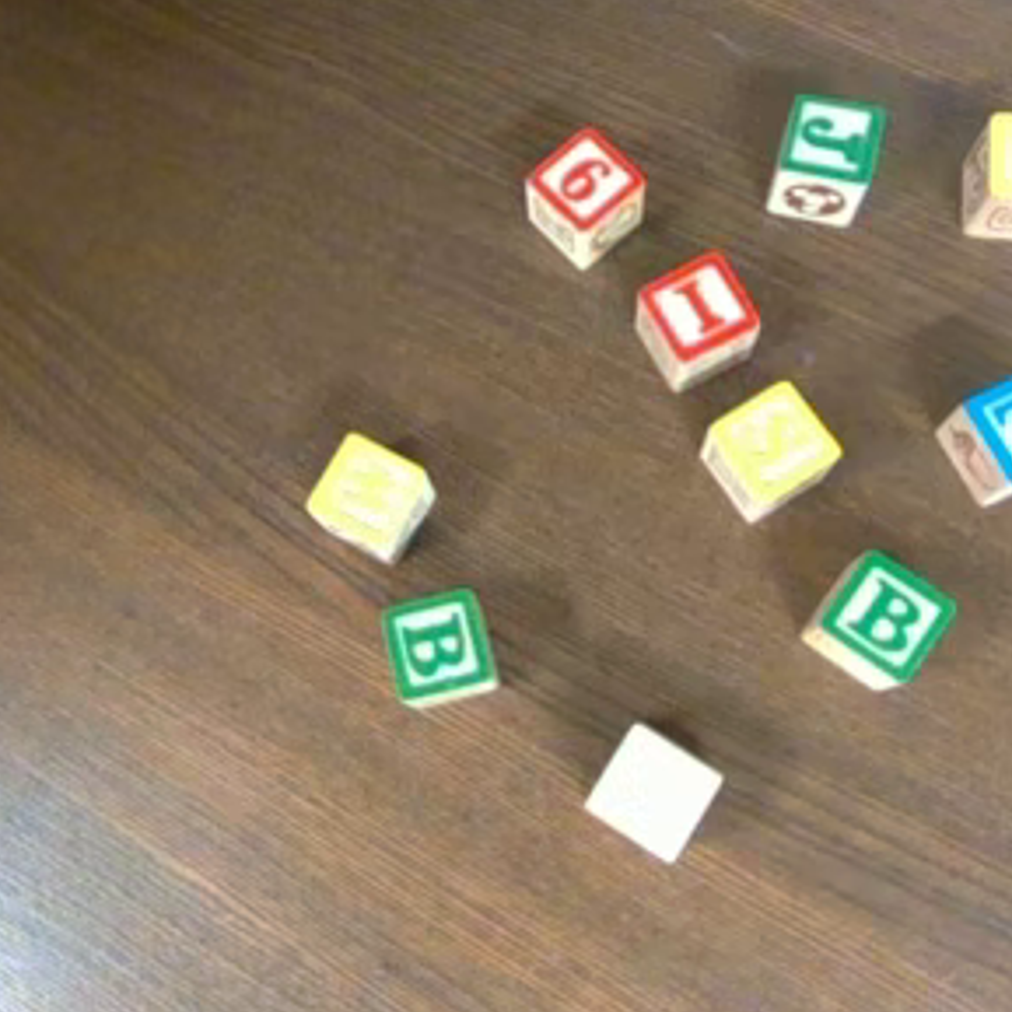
Consider two statements: the green-lettered block at (435, 628) is to the right of the red-edged block at (691, 309), and the green-lettered block at (435, 628) is to the left of the red-edged block at (691, 309). Which statement fails, the second claim or the first claim?
the first claim
If things can only be pushed leftward in the camera's view, which of the pale yellow cube at (768, 442) or the green-lettered block at (435, 628) should be pushed to widen the gap between them?
the green-lettered block
For a loop over y counting down from height-1 in top-left-origin pixel coordinates, which is reached first, the green-lettered block at (435, 628) or the pale yellow cube at (768, 442)?
the green-lettered block
Which is nearer to bumping into the top border of the picture: the green-lettered block at (435, 628) or the pale yellow cube at (768, 442)?
the pale yellow cube
Which side of the image is free of the red-edged block at (691, 309), left or right?
left
